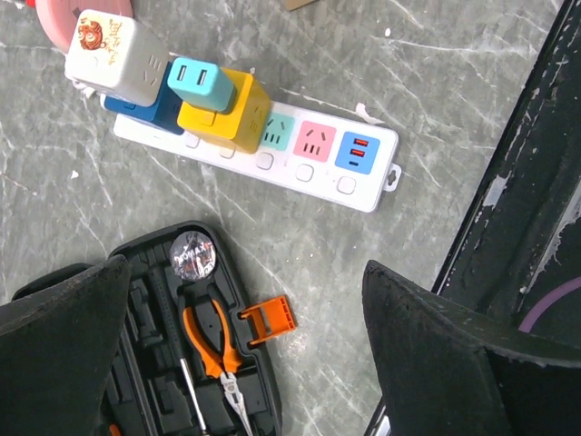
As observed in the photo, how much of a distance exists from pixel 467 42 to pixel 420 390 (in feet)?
1.230

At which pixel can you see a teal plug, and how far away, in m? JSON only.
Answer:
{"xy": [197, 84], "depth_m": 0.294}

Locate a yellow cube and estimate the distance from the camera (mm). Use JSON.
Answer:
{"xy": [235, 113], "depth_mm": 333}

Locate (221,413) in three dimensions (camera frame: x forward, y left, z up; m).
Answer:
(0.399, 0.072, -0.203)

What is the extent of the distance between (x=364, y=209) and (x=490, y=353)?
0.300 meters

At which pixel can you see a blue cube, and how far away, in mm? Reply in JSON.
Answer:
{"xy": [152, 111], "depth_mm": 353}

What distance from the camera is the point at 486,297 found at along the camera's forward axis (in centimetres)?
36.8

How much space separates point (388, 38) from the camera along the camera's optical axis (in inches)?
15.56

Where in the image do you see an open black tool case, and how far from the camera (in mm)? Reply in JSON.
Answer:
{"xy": [159, 362], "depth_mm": 433}

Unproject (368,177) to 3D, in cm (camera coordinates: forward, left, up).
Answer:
(36.6, -7.0, 3.7)

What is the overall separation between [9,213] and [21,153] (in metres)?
0.082

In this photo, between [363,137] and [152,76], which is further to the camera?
[363,137]

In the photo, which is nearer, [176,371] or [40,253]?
[176,371]

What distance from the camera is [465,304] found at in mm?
371

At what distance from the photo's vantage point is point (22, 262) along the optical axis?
1.618 ft

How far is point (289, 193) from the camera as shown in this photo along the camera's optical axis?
1.360 ft

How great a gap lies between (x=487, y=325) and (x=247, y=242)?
34.5cm

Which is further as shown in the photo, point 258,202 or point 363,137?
point 258,202

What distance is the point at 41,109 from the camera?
19.34 inches

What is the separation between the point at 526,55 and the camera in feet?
1.206

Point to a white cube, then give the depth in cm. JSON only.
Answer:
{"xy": [115, 55], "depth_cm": 29.6}

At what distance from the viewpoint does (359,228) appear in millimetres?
397
